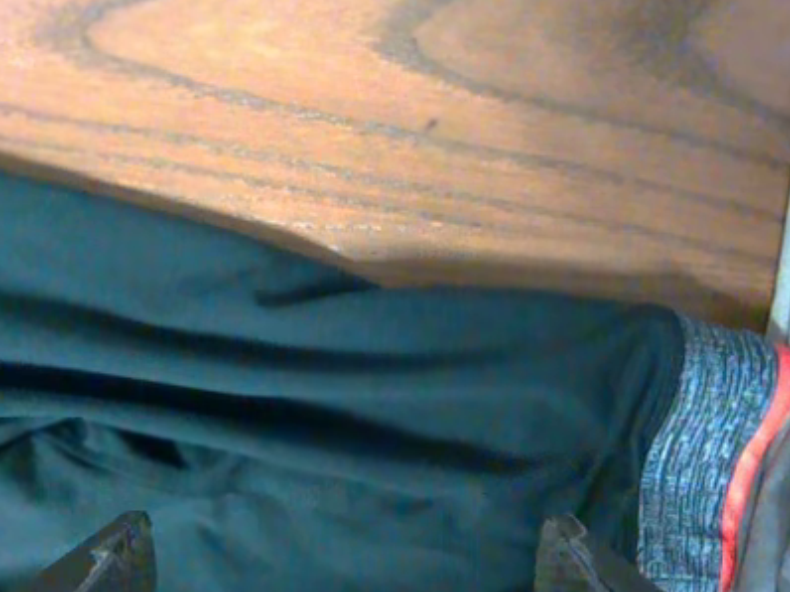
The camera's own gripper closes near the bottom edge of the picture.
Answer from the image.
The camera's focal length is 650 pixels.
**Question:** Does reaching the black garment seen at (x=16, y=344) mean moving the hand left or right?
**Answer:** left

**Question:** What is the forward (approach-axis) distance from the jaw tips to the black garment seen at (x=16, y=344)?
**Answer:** 6.4 inches

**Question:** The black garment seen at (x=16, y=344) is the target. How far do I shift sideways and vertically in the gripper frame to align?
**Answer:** 5.4 inches to the left, 1.7 inches down

